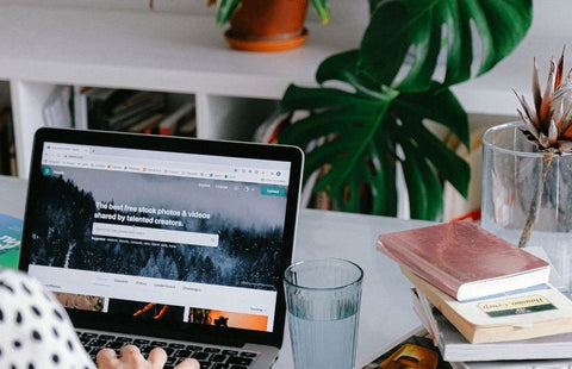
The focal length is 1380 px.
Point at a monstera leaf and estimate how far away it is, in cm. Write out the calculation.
Location: (375, 141)
Edges: (285, 95), (466, 181)
Size in pixels = √((466 − 285)² + (181 − 95)²) = 200 px
Actual size ≈ 33.3 cm
Depth = focal length × actual size / size in pixels = 1380 × 33.3 / 200 = 229.8 cm
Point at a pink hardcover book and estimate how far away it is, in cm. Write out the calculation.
Location: (464, 260)
Edges: (378, 242), (547, 276)
Size in pixels = √((547 − 378)² + (276 − 242)²) = 172 px
Actual size ≈ 17.0 cm
Depth = focal length × actual size / size in pixels = 1380 × 17.0 / 172 = 136.4 cm
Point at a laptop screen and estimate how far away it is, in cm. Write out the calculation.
Location: (161, 233)
Edges: (28, 214), (290, 252)
Size in pixels = √((290 − 28)² + (252 − 214)²) = 265 px
Actual size ≈ 28.9 cm
Depth = focal length × actual size / size in pixels = 1380 × 28.9 / 265 = 150.5 cm
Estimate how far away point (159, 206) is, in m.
1.52
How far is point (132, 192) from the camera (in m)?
1.53
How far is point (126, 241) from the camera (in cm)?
151.6
